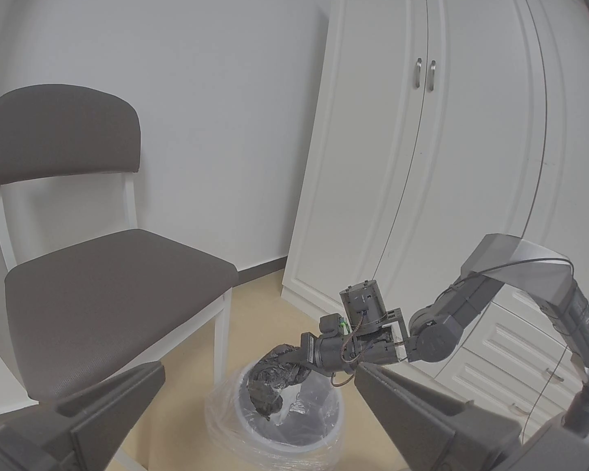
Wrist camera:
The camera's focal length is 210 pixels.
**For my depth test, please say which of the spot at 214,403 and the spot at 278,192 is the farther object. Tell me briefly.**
The spot at 278,192, by depth.

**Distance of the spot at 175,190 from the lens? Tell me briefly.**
Maybe 67.3 centimetres.

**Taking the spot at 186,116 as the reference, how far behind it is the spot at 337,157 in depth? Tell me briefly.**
My estimate is 18.5 centimetres.

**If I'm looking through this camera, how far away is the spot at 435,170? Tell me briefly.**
Depth: 60.6 centimetres.

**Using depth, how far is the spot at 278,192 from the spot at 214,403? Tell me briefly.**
approx 99.2 centimetres

